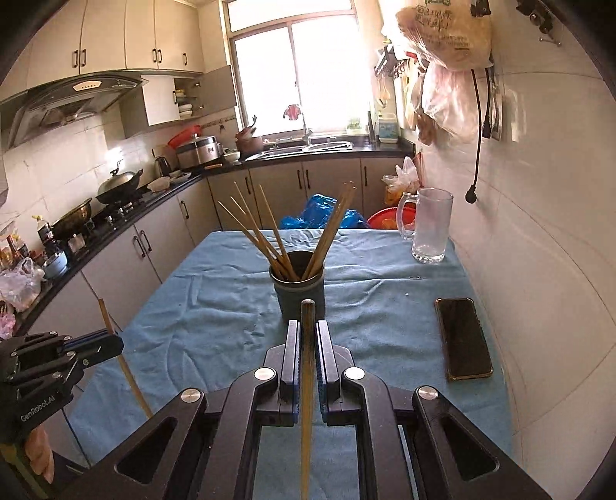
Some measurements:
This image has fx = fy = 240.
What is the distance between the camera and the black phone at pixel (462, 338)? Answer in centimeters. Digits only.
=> 29.7
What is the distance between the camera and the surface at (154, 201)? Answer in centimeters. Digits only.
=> 112.4
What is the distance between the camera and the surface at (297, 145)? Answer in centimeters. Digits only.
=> 176.7
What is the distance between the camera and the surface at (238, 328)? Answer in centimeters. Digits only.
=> 39.4
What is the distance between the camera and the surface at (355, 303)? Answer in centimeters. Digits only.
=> 41.0
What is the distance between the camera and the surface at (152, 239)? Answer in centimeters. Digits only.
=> 111.6
